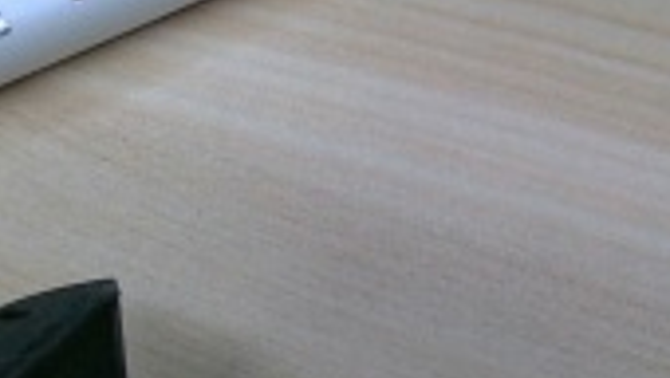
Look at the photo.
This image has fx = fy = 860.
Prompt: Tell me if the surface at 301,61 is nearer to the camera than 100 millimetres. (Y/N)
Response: N

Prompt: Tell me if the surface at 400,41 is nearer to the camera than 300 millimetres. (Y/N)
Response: Y

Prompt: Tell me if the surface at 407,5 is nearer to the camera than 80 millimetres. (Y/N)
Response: N

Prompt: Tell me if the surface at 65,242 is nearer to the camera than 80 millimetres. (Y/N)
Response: N

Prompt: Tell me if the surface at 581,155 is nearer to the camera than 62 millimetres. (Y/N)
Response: N

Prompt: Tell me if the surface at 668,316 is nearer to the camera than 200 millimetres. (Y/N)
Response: Y

